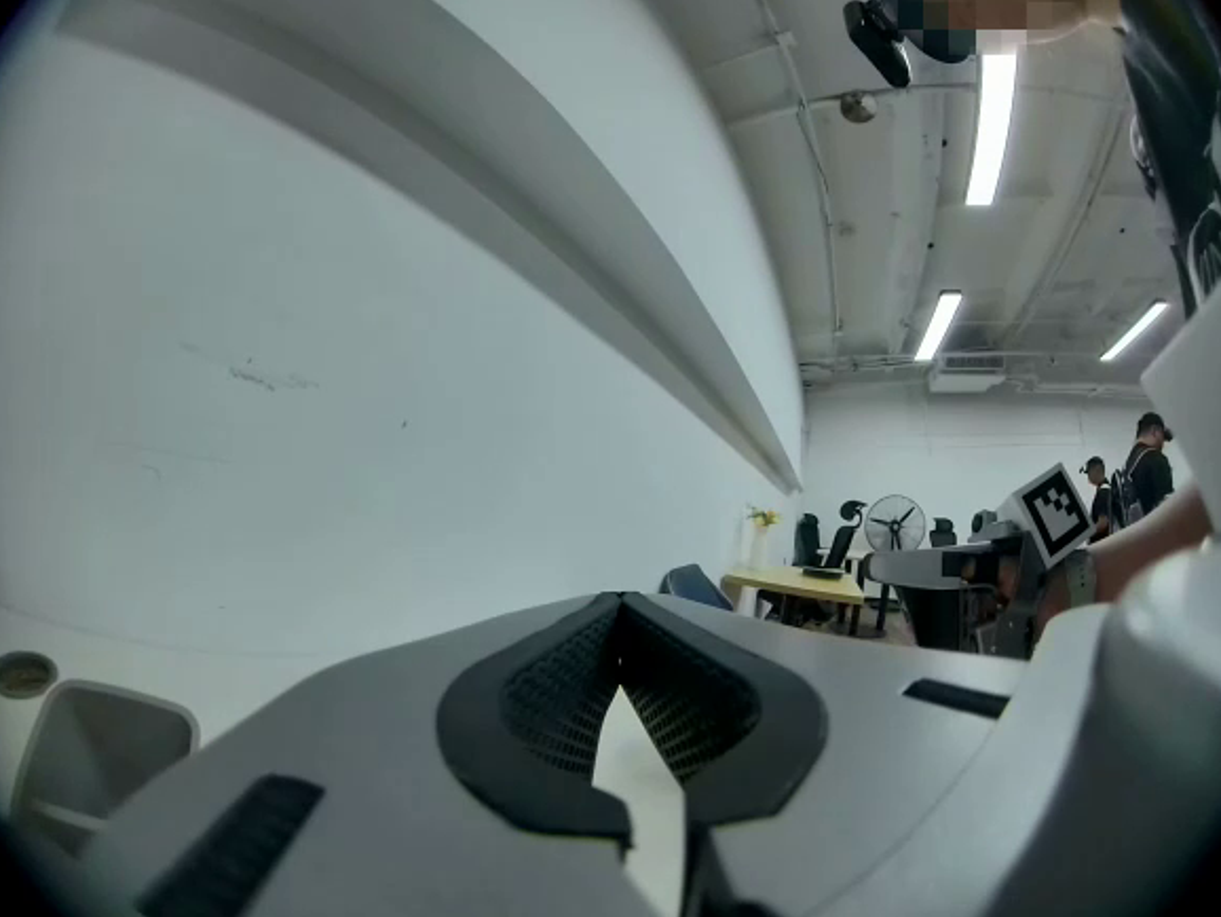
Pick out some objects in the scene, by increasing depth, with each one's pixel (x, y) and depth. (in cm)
1. black office chair: [691, 582], 100.5 cm
2. yellow table: [778, 579], 137.6 cm
3. black office chair: [841, 544], 201.7 cm
4. white fan: [894, 522], 338.9 cm
5. black office chair: [808, 527], 389.1 cm

